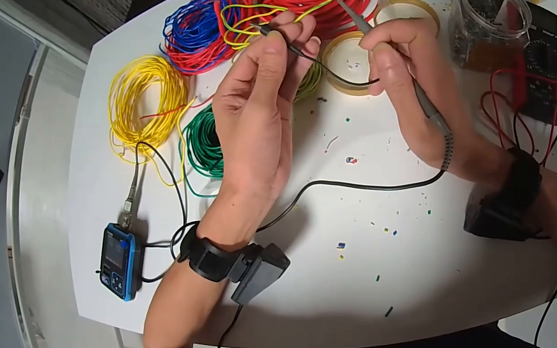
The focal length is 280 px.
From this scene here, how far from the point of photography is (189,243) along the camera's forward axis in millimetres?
241

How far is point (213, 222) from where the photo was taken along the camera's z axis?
23.2 cm

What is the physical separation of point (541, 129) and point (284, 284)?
1.180ft

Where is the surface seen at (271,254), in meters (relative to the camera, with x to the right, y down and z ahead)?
(-0.007, 0.074, 0.255)

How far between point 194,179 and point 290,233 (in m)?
0.144

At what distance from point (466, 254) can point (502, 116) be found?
16.6cm

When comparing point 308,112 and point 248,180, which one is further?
point 308,112

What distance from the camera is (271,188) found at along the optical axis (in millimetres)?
233

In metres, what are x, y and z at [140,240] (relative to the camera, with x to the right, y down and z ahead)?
(-0.201, 0.094, 0.366)

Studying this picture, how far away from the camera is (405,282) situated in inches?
10.01

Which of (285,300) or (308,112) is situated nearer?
(285,300)

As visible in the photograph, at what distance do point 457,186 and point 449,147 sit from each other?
0.348 feet

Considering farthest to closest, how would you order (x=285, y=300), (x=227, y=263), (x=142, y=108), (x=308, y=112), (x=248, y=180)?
(x=142, y=108), (x=308, y=112), (x=285, y=300), (x=227, y=263), (x=248, y=180)

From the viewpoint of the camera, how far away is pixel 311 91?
1.041ft

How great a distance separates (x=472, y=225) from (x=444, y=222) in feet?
0.123

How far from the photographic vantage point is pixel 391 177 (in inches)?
11.12

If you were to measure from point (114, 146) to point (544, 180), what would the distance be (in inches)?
21.88

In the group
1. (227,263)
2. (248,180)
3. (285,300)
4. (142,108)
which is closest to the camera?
(248,180)

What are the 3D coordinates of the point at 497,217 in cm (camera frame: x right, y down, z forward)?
(20.0, 4.1, 20.1)

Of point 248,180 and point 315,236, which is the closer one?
point 248,180

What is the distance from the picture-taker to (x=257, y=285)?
25.6 centimetres

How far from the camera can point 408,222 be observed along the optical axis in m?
0.267

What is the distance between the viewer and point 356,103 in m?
0.306
